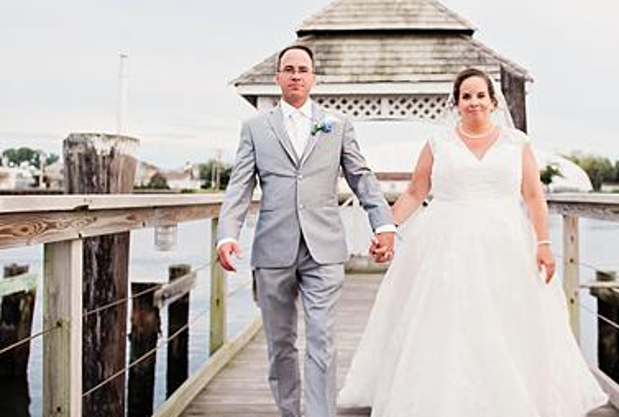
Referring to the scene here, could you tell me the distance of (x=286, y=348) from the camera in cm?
362

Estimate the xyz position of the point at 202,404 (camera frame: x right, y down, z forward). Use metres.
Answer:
(-0.60, 1.12, 4.55)

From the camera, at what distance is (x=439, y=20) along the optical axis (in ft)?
38.3

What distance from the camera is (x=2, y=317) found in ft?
30.8

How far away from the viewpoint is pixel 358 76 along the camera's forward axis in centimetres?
1099

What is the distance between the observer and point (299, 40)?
490 inches

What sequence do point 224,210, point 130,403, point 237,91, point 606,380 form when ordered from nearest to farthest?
point 224,210
point 606,380
point 130,403
point 237,91

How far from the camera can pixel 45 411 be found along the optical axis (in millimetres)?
2944

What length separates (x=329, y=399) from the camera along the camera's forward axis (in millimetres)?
3434

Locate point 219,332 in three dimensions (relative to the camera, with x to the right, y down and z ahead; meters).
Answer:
(-0.63, 0.88, 5.60)

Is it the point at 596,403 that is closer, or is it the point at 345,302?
the point at 596,403

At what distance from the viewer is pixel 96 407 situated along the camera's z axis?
5.70m

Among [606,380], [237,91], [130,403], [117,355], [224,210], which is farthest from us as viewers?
[237,91]

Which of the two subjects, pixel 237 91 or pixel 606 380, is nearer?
pixel 606 380

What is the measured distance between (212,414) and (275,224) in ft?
4.72

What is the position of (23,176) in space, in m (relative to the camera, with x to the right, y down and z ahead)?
(-11.42, -1.40, 31.93)

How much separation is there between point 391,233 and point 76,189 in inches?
116

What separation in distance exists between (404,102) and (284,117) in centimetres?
768

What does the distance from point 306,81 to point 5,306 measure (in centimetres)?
696

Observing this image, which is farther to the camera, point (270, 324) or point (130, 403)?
point (130, 403)

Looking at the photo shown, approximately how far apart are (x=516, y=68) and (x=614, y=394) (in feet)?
24.7

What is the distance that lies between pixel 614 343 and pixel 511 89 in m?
3.52

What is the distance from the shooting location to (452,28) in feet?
37.7
